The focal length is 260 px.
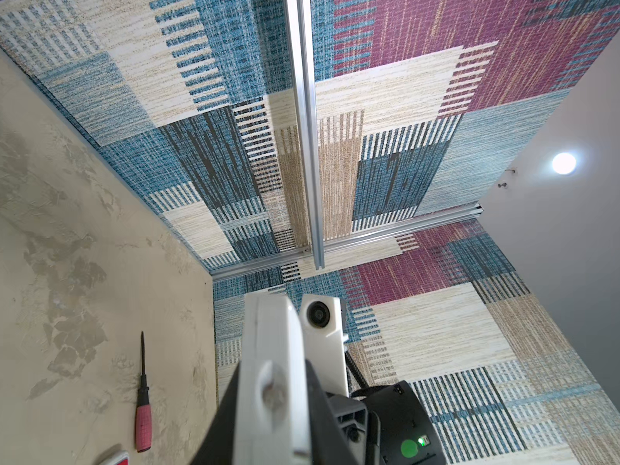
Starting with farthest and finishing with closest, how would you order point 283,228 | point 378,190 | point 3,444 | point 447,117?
point 283,228 → point 378,190 → point 447,117 → point 3,444

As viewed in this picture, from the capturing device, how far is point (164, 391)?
471mm

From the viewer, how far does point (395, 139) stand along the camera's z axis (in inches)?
24.41

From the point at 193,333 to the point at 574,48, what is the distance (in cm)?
95.8

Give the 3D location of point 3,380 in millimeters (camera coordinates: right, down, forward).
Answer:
(-296, 135, 214)

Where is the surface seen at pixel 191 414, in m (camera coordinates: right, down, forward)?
(-0.266, 0.379, 0.556)

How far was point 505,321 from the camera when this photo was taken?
2.669 ft

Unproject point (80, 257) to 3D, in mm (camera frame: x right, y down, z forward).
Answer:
(-330, 35, 330)

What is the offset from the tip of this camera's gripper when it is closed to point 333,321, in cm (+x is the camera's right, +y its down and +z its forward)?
(3.3, 2.3, 13.9)

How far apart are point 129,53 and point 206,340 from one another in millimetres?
652

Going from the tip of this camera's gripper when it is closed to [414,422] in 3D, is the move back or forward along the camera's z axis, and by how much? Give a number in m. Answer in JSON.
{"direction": "forward", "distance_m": 0.159}

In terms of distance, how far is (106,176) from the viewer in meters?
0.42

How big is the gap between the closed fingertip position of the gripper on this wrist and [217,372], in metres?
0.81

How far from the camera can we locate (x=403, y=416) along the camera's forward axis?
25.5cm

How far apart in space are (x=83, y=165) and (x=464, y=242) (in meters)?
1.04

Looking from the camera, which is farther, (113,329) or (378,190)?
(378,190)

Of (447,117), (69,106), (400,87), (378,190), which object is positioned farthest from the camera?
(378,190)

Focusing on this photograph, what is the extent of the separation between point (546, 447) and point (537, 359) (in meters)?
0.17

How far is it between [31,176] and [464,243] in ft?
3.53

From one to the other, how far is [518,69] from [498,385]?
0.68 metres

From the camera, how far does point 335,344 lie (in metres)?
0.23

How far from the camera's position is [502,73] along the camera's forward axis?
0.54m

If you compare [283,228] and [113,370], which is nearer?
[113,370]

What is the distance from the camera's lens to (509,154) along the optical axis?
30.07 inches

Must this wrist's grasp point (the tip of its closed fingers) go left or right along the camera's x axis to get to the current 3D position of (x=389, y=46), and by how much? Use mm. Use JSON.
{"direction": "right", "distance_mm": 142}

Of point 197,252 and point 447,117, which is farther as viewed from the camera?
point 197,252

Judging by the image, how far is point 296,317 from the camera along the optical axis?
3.14 inches
